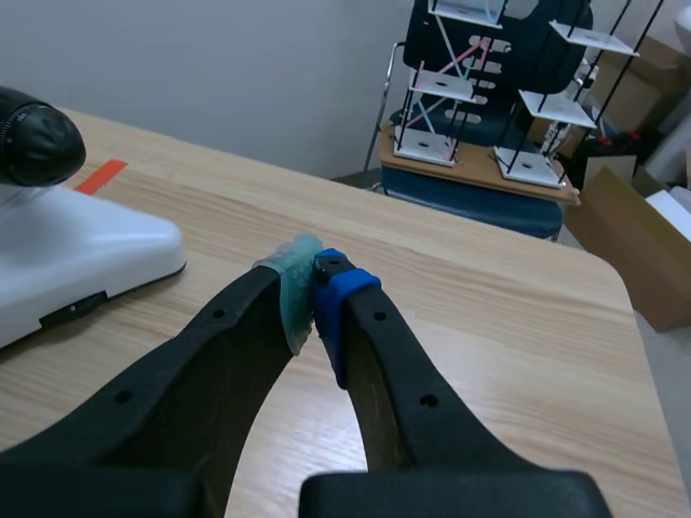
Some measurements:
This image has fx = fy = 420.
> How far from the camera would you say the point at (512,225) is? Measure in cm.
97.4 centimetres
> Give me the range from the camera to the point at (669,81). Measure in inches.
58.0 inches
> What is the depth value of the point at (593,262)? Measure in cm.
44.5 centimetres
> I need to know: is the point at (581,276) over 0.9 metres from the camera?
no
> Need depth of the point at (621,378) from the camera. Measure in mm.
346 millimetres
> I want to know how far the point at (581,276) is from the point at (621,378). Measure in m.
0.113 metres
